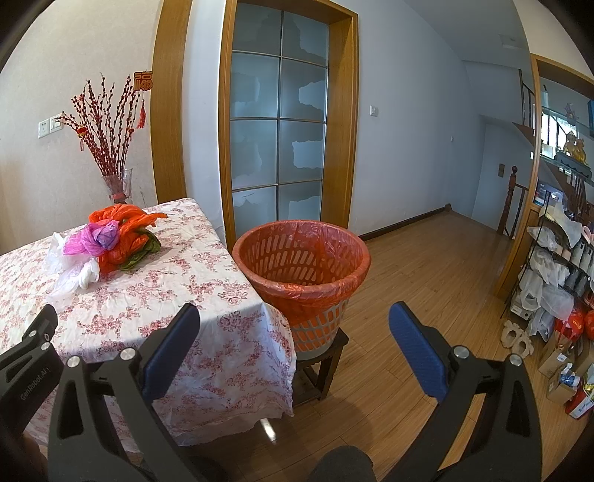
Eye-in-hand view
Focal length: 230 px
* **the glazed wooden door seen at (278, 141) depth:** 157 centimetres
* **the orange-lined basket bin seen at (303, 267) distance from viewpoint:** 63 centimetres
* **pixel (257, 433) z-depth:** 64 centimetres
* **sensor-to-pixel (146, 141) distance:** 85 centimetres
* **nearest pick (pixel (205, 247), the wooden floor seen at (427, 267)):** Pixel (205, 247)
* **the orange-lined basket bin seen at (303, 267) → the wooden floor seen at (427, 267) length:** 161 centimetres
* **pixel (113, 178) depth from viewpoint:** 61 centimetres
